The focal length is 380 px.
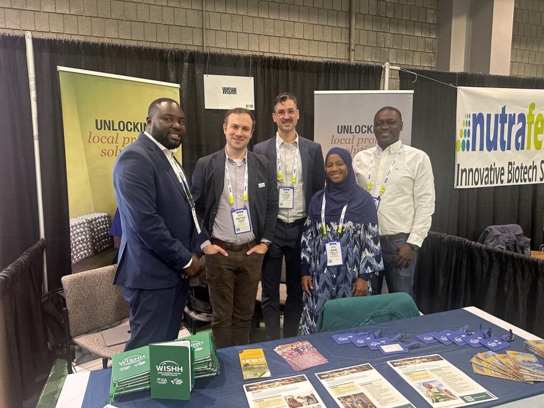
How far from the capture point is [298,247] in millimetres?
2527

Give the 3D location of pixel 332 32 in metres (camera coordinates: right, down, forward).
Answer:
(0.80, -2.28, 5.09)

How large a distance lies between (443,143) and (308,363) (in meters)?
3.76

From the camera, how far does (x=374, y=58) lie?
5.36 metres

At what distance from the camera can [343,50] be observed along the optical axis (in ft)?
17.0

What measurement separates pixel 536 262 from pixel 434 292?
1.10m

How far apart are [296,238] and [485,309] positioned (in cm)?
173

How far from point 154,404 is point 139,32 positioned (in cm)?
408

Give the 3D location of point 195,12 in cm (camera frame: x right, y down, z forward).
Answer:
(-88, -221, 441)

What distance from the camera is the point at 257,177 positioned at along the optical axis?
7.54 ft

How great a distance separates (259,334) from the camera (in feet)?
10.5

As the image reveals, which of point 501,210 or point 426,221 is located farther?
point 501,210

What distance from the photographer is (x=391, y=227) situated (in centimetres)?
249

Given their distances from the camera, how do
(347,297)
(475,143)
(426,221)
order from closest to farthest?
1. (347,297)
2. (426,221)
3. (475,143)

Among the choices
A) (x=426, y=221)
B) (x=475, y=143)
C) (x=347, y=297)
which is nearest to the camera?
(x=347, y=297)

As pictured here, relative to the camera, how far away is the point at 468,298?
126 inches

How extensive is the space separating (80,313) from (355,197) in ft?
5.93

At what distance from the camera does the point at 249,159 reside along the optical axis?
232 cm

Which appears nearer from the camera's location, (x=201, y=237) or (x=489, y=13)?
(x=201, y=237)

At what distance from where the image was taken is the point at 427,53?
5.71 meters

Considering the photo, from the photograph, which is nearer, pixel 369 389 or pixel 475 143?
pixel 369 389

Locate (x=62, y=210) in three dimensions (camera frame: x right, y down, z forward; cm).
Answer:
(-172, 5, 315)

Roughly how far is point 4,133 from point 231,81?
1846mm
